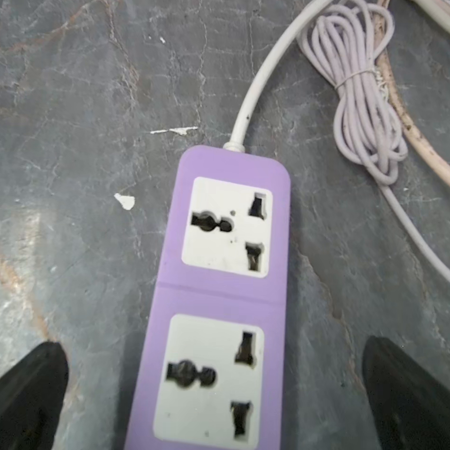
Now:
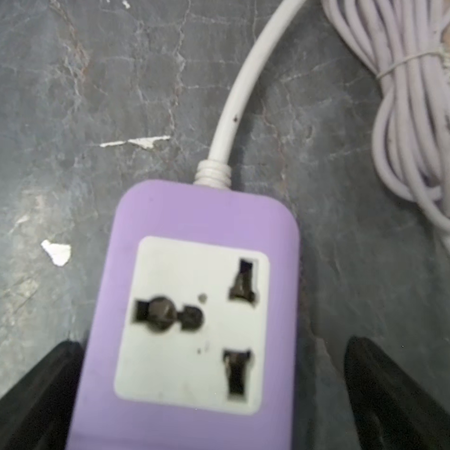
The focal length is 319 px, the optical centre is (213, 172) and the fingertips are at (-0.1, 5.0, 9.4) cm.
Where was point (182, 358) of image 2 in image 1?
[221, 245]
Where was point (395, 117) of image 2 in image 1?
[347, 111]
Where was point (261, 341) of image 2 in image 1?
[268, 238]
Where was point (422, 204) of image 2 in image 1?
[366, 165]
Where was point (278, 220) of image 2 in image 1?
[277, 171]
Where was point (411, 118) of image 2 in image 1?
[356, 111]
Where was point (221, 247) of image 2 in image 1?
[243, 185]
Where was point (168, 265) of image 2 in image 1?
[211, 194]
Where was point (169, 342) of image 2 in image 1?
[213, 236]
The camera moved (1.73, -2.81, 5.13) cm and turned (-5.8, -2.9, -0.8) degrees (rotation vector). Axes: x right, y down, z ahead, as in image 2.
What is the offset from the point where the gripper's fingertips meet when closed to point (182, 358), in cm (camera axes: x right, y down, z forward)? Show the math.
Same point in image 1: (221, 245)
Lens distortion: small
With the camera's turn undone = (221, 245) rotated by (5.8, 2.9, 0.8) degrees = (236, 212)
Parallax in y = 212 - 358 = -146 px
Pixels from centre = 212 - 172 = 40 px
Depth = (focal length * move down - pixels from centre * move ahead) / parallax = (319 * (-2.81) - 40 * 5.13) / (-146) = (-896.39 - 205.2) / (-146) = -1101.59 / (-146) = 7.5 cm
Right of the camera ~ -0.7 cm
Down from the camera ~ 4.1 cm
From the fingertips = (right, down, depth) - fingertips = (-0.7, 4.1, 7.5) - (-0.1, 5.0, 9.4) = (-0.6, -0.9, -1.9) cm
If I closed now, would that point be between the fingertips? maybe
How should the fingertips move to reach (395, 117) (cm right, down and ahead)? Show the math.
Same point in image 1: (347, 111)
Lens distortion: small, but non-square pixels can throw off triangulation
Estimated depth ~ 11.3 cm
Right of the camera ~ 6.5 cm
Down from the camera ~ -1.8 cm
From the fingertips = (right, down, depth) - fingertips = (6.5, -1.8, 11.3) - (-0.1, 5.0, 9.4) = (6.6, -6.8, 1.9) cm
If I closed now, would that point be between the fingertips? no
